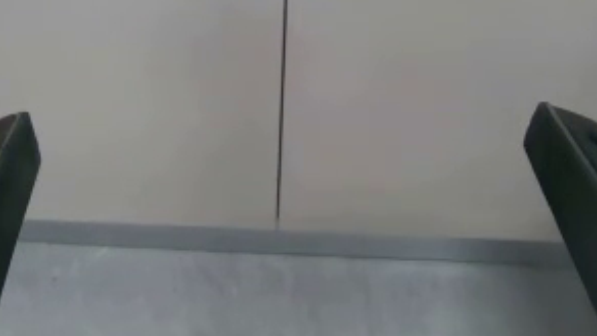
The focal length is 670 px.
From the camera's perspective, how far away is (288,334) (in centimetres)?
82.6

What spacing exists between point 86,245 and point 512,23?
0.614 metres

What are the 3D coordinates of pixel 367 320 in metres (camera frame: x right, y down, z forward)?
(0.085, 0.192, 0.847)

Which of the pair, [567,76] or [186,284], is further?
[186,284]

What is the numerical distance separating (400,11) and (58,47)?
32.0 cm

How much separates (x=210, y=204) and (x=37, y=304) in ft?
0.903

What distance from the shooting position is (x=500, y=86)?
65.2cm

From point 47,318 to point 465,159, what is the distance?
0.540m

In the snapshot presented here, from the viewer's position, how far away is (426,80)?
0.648 meters

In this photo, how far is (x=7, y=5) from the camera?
0.581 metres

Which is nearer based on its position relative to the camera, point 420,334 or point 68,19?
point 68,19

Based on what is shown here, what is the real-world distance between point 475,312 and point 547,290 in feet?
0.347

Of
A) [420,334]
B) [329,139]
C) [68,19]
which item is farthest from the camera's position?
[420,334]

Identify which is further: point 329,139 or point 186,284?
point 186,284

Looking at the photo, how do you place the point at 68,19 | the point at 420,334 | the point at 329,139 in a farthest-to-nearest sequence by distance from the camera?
1. the point at 420,334
2. the point at 329,139
3. the point at 68,19

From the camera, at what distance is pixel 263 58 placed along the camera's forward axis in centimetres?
62.7

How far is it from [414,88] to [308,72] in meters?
0.104

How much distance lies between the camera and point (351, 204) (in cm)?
77.3

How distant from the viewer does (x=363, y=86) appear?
65.2 cm

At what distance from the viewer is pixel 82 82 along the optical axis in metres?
0.645

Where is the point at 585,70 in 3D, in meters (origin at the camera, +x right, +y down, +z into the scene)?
(0.264, -0.090, 0.638)

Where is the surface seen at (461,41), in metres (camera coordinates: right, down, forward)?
(0.146, -0.114, 0.616)

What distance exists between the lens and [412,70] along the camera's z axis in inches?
25.12
